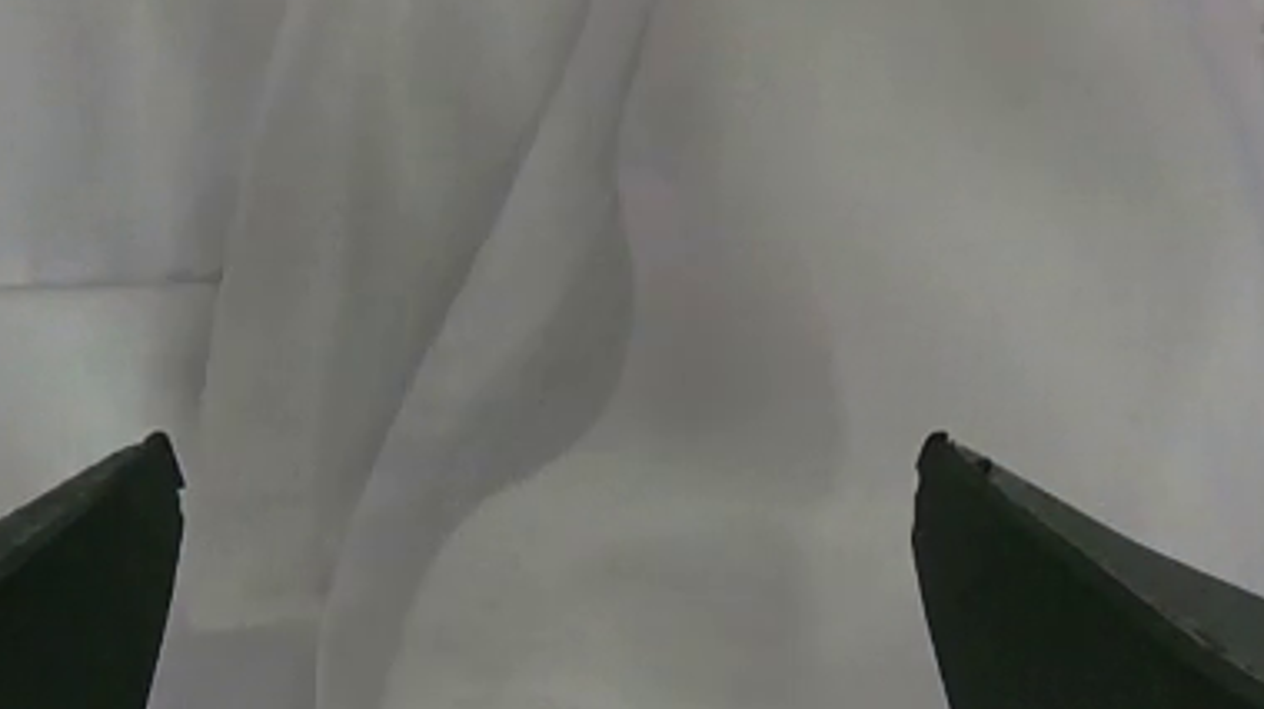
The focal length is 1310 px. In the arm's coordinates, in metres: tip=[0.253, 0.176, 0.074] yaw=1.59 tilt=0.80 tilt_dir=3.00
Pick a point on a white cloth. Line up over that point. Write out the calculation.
White cloth: pixel (733, 101)
Spot straight below the gripper: (494, 408)
Error right in the image ≈ 0.039 m
Error up in the image ≈ 0.046 m
Image right, in the arm's axes = (cos(yaw), sin(yaw)) = (cos(1.59), sin(1.59)) = (-0.019, 1.000)
Image up, in the arm's axes = (-sin(yaw), cos(yaw)) = (-1.000, -0.019)
Move = error right × image right + error up × image up = 0.039 × (-0.019, 1.000) + 0.046 × (-1.000, -0.019) = (-0.047, 0.038) m
New position = tip + move = (0.253, 0.176) + (-0.047, 0.038) = (0.206, 0.214) m
Distance to move = √((-0.047)² + 0.038²) = 0.060 m
Lined up before the move (within 0.02 m)? 0.060 ≥ 0.02, so no
